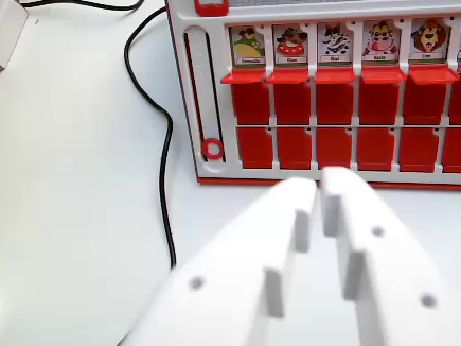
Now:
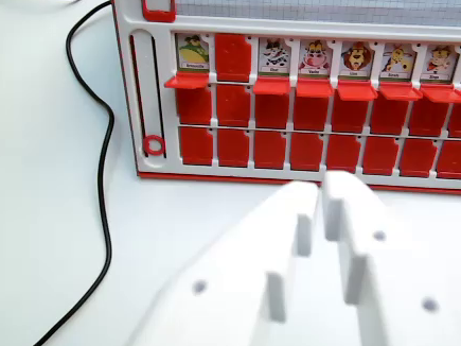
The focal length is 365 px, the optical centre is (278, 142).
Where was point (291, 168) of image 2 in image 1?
[359, 168]
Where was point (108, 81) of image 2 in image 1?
[166, 87]
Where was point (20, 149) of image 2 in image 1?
[84, 158]
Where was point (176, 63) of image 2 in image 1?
[231, 59]
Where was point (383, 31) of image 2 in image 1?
[459, 3]
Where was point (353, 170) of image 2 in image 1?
[431, 168]
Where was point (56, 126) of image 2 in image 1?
[117, 134]
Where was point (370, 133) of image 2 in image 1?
[449, 124]
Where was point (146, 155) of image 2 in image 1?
[205, 159]
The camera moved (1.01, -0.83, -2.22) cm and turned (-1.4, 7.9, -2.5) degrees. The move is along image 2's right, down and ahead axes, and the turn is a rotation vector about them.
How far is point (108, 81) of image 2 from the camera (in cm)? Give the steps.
Same point in image 1: (166, 87)
Lens distortion: small
Corrected for the turn = (166, 87) rotated by (1.4, -7.9, 2.5) degrees = (110, 68)
Disparity in y = 68 - 81 = -13 px
Pixels from centre = 68 - 142 = -74 px
Depth = (focal length * move down - pixels from centre * move ahead) / disparity = (365 * (-0.83) - (-74) * (-2.22)) / (-13) = (-302.95 - 164.28) / (-13) = -467.23 / (-13) = 35.9 cm
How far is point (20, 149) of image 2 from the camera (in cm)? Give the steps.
Same point in image 1: (84, 158)
Lens distortion: small
Corrected for the turn = (84, 158) rotated by (1.4, -7.9, 2.5) degrees = (14, 140)
Disparity in y = 140 - 149 = -9 px, too small to triangulate
Depth by eye ≈ 33.4 cm
